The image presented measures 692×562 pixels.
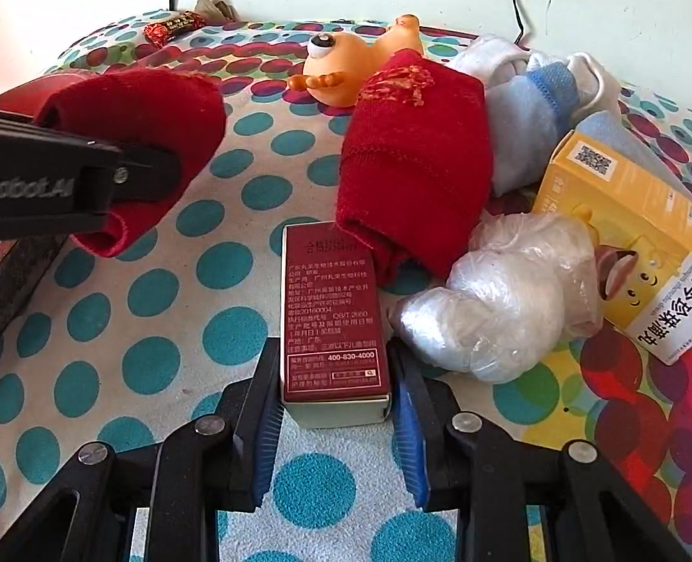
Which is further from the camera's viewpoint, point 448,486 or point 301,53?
point 301,53

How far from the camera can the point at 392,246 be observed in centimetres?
12.5

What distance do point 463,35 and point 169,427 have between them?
34.8 cm

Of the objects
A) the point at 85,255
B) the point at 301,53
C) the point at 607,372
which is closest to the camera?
the point at 607,372

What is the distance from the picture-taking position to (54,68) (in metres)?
0.290

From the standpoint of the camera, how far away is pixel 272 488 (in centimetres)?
10.6

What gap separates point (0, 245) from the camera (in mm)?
120

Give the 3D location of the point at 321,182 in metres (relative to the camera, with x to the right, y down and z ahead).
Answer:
(-0.011, -0.046, 0.181)

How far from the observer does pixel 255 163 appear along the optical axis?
193 mm

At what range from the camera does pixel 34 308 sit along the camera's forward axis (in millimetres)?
144

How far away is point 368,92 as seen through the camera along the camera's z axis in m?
0.139

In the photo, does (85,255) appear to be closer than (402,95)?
No

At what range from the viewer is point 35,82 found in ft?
0.785

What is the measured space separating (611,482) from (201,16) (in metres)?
0.478

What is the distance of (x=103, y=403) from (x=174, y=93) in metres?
0.119

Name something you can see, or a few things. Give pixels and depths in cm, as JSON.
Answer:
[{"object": "dotted cloth", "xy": [182, 303], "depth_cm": 14.6}, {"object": "small red box", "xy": [331, 321], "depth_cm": 10.6}, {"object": "yellow box", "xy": [648, 237], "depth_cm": 9.8}]

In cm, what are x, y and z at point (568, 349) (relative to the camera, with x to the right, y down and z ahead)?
(8.1, 2.6, 12.5)

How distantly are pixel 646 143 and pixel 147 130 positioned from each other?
0.941 feet
